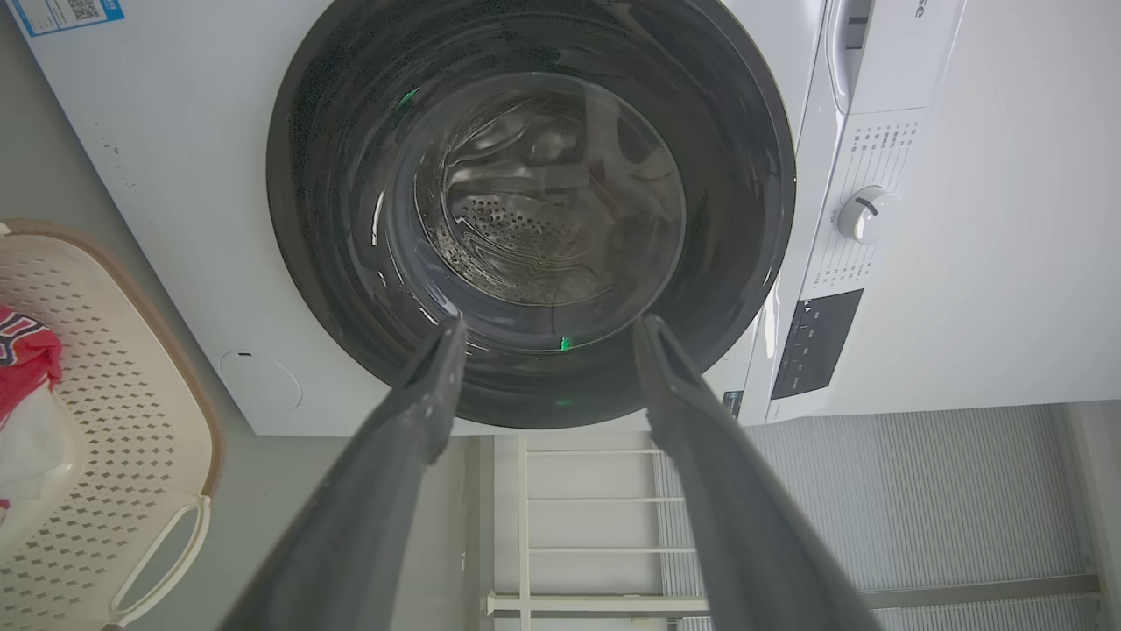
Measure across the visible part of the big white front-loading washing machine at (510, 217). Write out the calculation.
True size ~ 81.1 cm
Edge pixels: (125, 217), (891, 217)
Apparent size = 891 - 125 = 766 px
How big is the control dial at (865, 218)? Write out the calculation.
True size ~ 5.6 cm
Edge pixels: (856, 240), (880, 188)
Apparent size = sqrt((880 - 856)**2 + (240 - 188)**2) = 57 px
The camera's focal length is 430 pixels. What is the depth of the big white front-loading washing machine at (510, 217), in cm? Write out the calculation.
Distance = focal length * true size / apparent size = 430 * 81.1 / 766 = 45.5 cm
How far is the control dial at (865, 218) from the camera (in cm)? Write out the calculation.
Distance = focal length * true size / apparent size = 430 * 5.6 / 57 = 42.2 cm
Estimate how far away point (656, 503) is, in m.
1.85
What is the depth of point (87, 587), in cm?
33.1
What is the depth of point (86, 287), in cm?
34.0
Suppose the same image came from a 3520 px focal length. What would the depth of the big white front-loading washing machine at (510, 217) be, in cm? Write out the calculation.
Distance = focal length * true size / apparent size = 3520 * 81.1 / 766 = 372.7 cm
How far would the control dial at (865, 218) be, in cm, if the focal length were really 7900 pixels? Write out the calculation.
Distance = focal length * true size / apparent size = 7900 * 5.6 / 57 = 776.1 cm
